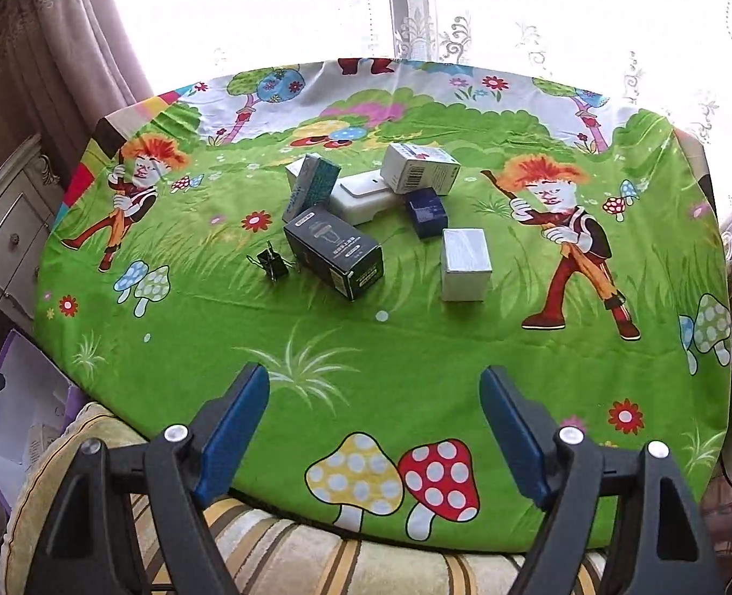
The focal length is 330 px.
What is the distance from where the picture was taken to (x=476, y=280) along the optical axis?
240 mm

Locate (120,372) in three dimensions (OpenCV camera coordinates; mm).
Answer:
(-245, 79, 258)

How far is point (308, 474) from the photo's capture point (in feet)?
0.661

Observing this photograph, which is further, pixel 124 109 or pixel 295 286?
pixel 124 109

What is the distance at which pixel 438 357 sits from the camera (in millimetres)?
240

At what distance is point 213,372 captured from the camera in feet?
0.830

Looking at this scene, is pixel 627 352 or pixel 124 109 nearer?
pixel 627 352

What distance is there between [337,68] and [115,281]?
506 millimetres

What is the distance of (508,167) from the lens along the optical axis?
362 mm

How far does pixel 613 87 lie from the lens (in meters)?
0.388

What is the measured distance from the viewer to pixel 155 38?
0.491m

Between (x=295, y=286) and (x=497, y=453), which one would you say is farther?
(x=295, y=286)

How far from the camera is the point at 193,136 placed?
49.4 centimetres

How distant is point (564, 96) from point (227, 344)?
602mm

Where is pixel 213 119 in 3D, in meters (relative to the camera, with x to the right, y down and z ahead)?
(-0.295, -0.334, 0.517)

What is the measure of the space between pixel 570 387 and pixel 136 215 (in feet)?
1.881

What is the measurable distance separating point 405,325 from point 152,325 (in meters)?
0.249

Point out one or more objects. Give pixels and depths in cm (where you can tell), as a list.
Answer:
- black binder clip [270,262]: 28.4 cm
- dark blue box [426,214]: 29.4 cm
- white carton [466,263]: 23.6 cm
- striped cushion [315,561]
- purple box [19,411]
- black carton [335,260]: 25.2 cm
